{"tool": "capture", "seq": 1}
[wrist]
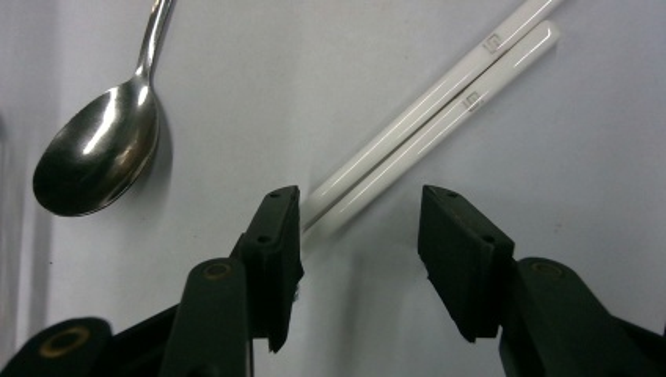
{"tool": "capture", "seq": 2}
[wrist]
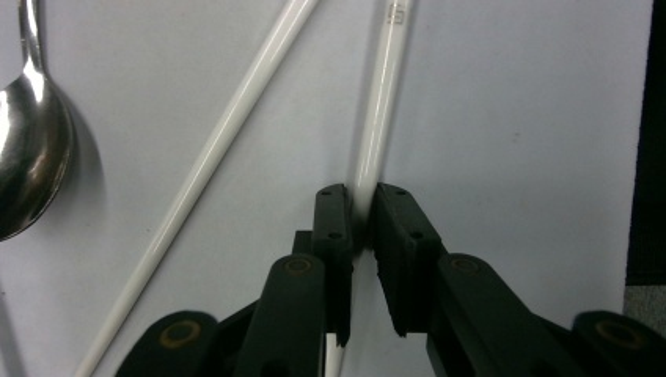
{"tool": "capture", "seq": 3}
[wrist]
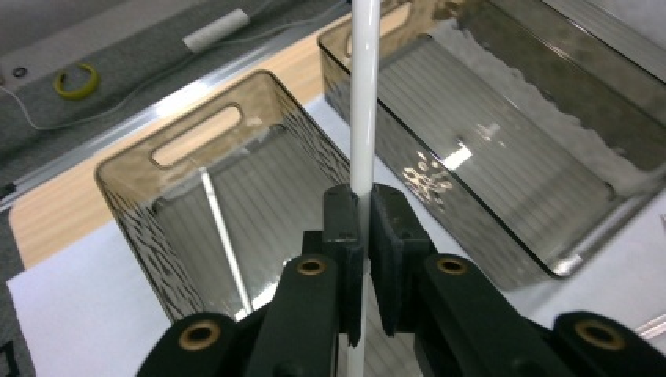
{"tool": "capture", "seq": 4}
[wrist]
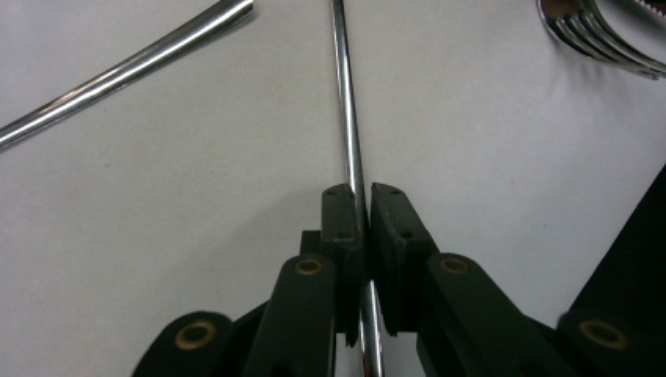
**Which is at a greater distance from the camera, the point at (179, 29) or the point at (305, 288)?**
the point at (179, 29)

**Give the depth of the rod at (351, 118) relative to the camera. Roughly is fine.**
12 cm

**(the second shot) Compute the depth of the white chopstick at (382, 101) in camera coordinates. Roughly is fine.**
10 cm

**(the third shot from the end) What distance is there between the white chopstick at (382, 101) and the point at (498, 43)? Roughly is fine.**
4 cm

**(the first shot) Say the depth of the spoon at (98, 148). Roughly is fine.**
11 cm

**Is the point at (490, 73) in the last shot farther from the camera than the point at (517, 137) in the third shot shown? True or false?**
false

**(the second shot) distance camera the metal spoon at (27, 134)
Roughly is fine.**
10 cm

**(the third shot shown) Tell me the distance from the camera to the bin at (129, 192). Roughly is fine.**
28 cm

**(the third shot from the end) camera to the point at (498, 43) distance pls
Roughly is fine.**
10 cm

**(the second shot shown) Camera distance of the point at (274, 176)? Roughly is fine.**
11 cm

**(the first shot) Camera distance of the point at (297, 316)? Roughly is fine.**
12 cm

